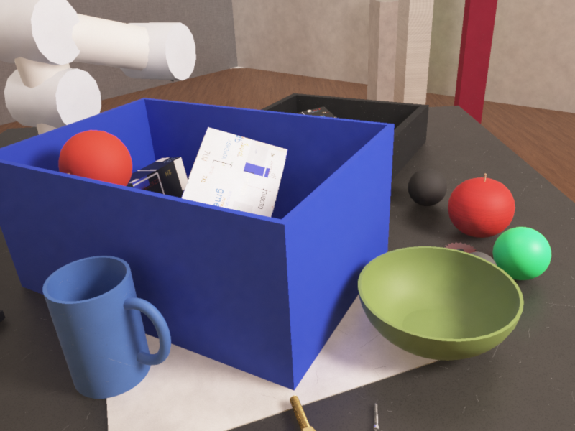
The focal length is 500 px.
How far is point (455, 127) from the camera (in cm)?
108.0
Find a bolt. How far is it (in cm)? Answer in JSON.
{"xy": [300, 414], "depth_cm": 41.3}
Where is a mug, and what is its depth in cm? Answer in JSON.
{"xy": [103, 325], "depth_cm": 41.7}
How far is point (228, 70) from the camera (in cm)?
479.3
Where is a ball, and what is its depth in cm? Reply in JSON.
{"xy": [522, 253], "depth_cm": 54.6}
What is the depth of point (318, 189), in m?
0.420
